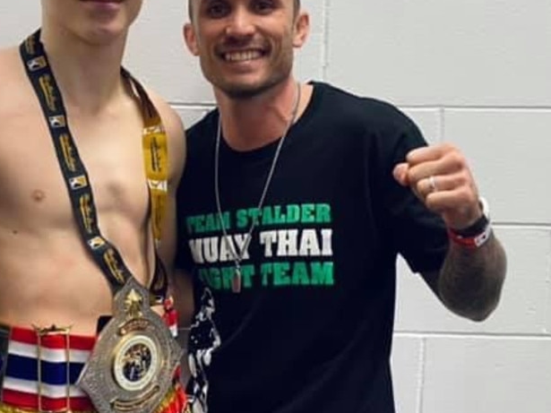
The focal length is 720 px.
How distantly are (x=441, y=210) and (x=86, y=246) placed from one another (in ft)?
1.41

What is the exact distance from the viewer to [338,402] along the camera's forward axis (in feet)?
3.34

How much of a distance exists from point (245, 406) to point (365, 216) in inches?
12.5

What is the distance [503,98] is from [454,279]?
0.42 m

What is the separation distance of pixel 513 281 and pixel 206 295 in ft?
1.88

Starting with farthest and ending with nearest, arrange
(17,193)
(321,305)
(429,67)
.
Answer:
(429,67) > (321,305) > (17,193)

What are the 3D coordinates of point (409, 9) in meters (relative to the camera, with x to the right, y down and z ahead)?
(0.22, -0.33, 1.22)

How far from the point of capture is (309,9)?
1205 millimetres

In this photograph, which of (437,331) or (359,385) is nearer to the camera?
(359,385)

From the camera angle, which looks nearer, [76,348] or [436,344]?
[76,348]

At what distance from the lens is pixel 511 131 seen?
49.8 inches

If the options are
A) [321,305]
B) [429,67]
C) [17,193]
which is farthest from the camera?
[429,67]

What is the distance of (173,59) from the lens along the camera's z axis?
4.00 feet

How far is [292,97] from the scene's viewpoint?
1.05 meters

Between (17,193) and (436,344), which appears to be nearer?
(17,193)

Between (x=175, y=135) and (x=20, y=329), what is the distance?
0.37 m

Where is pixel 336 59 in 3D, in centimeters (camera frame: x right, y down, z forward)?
(10, -25, 123)

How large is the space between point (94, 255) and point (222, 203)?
8.7 inches

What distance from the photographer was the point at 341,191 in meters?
1.01

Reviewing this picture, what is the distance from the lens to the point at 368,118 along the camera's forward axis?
40.2 inches

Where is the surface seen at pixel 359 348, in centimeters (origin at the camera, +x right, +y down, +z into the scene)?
(12, 20, 104)

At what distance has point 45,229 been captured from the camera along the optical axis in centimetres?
87

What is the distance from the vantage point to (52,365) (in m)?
0.87
